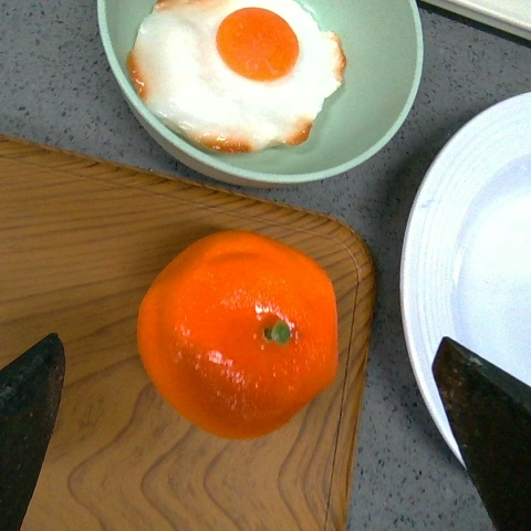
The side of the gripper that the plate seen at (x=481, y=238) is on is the right.
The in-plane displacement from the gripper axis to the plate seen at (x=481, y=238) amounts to 0.141 m right and 0.036 m down.
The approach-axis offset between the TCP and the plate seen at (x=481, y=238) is 0.135 m.
